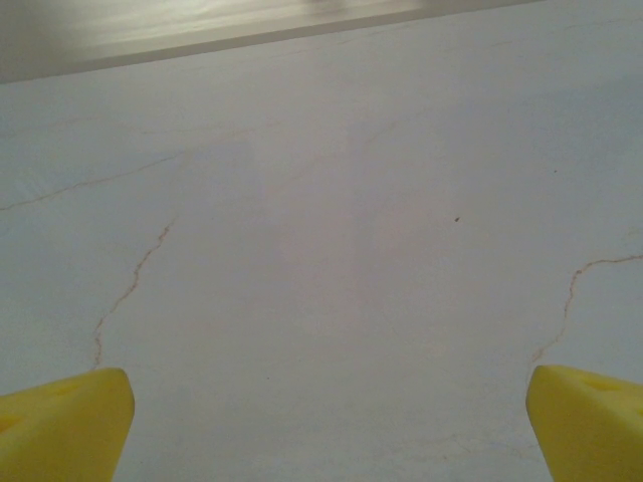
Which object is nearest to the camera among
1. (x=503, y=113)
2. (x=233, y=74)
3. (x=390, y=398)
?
(x=390, y=398)

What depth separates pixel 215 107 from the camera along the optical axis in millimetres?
301

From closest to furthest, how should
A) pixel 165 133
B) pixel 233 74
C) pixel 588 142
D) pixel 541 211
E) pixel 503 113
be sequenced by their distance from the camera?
pixel 541 211, pixel 588 142, pixel 503 113, pixel 165 133, pixel 233 74

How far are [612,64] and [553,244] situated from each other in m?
0.19

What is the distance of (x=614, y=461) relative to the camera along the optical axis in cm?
6.8

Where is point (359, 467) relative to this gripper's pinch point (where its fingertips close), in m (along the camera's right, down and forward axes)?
(0.011, 0.045, 0.044)

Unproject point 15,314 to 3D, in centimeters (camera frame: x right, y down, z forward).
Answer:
(-15.4, 3.7, 19.6)

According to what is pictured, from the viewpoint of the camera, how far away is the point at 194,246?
213 millimetres

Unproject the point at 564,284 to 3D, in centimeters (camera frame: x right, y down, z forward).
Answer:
(10.9, 2.0, 17.6)

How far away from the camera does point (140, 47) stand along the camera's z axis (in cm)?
38.5

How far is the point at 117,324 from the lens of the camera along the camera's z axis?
7.31 inches

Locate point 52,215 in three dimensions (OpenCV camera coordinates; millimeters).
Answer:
(-166, -15, 241)

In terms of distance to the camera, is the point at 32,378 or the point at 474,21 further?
the point at 474,21

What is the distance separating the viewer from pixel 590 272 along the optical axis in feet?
0.58

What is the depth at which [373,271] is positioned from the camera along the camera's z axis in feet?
0.63

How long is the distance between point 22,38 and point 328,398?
0.43 metres

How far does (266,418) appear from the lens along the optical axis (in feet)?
0.50

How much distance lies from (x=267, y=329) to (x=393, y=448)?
70mm

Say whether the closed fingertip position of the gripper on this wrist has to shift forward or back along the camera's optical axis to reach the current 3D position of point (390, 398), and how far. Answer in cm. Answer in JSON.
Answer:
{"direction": "forward", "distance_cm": 5.8}

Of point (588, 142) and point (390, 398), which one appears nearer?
point (390, 398)

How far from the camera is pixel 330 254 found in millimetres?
200

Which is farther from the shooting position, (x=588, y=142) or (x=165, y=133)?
(x=165, y=133)

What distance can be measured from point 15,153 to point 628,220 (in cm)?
39.6

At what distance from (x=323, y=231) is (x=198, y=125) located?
0.473ft

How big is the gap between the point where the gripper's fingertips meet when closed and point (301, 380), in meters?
0.07

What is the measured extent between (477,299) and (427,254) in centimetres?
3.2

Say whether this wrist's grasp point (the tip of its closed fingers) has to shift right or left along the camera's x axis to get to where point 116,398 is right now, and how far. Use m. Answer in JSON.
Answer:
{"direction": "left", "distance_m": 0.048}
